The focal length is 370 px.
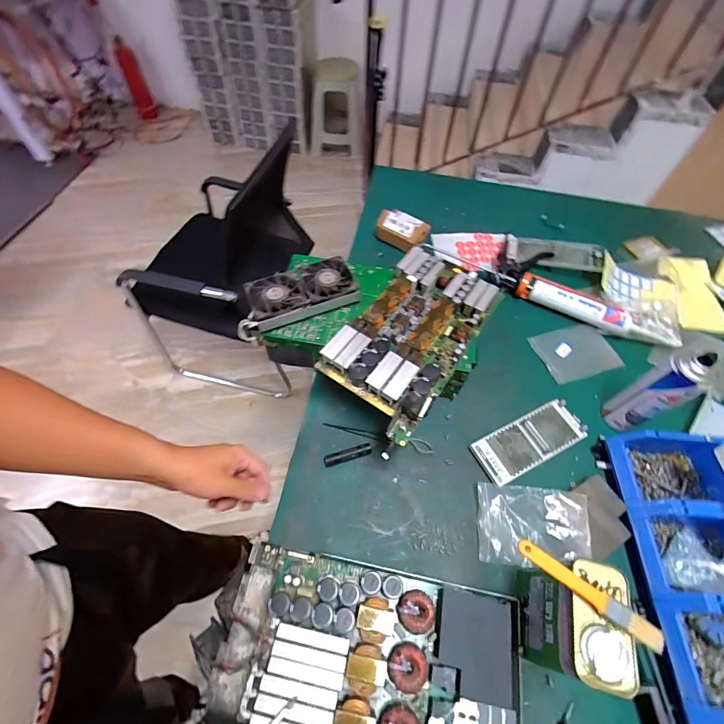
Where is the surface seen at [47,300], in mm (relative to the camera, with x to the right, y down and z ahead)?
(-1449, -283, 1708)

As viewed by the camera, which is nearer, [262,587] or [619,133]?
[262,587]

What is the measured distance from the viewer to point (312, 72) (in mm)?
2194

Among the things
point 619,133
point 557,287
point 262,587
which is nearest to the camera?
point 262,587

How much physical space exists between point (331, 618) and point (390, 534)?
14.6 centimetres

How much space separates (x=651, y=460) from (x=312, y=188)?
2223 millimetres

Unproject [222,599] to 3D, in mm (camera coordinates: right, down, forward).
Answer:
(-215, 367, 573)

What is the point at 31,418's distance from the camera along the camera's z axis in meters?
0.364

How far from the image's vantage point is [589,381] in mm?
758

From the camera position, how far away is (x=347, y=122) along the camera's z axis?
235.1cm

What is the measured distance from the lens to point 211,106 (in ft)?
7.544

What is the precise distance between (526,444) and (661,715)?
367mm

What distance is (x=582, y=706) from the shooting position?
18.84 inches

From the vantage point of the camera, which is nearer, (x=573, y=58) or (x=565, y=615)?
(x=565, y=615)

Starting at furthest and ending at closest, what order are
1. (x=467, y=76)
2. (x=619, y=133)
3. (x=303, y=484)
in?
1. (x=467, y=76)
2. (x=619, y=133)
3. (x=303, y=484)

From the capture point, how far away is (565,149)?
1549 mm

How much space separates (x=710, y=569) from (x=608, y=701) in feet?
0.826

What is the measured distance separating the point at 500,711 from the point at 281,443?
43.70 inches

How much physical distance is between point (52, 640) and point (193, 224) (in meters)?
1.438

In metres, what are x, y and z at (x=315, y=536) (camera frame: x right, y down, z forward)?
(-0.074, 0.279, 0.590)

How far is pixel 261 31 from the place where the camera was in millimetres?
1884

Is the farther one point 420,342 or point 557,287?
point 557,287

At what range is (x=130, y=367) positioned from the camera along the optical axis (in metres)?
1.543
